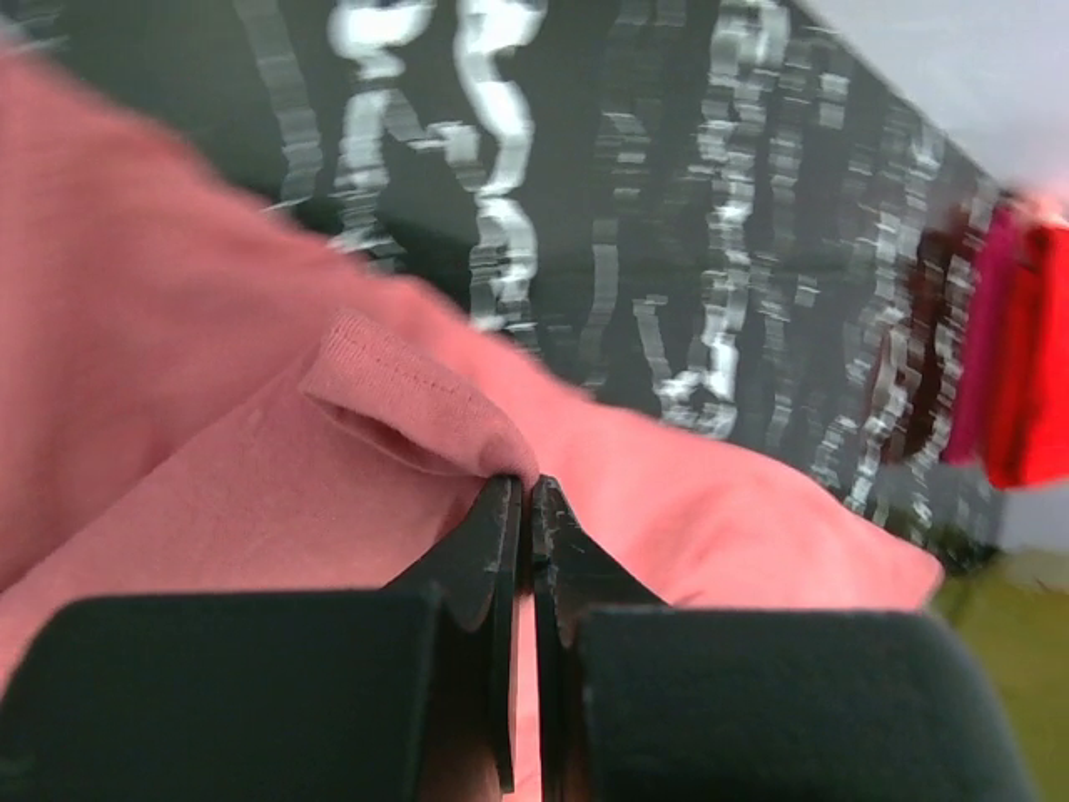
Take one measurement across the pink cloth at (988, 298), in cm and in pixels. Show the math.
Physical size ≈ 21.0 cm
Opposite edges: (960, 463), (1004, 210)
Size in pixels = √((1004 - 960)² + (463 - 210)²) = 257 px
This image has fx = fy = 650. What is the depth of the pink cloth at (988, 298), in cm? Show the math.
Distance from the camera = focal length · physical size / size in pixels = 650 · 21.0 / 257 = 53.1 cm
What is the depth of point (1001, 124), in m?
0.420
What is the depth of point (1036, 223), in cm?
49.7
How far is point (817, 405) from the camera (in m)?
0.380
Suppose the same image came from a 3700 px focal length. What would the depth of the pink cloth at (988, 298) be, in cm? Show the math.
Distance from the camera = focal length · physical size / size in pixels = 3700 · 21.0 / 257 = 302.3 cm
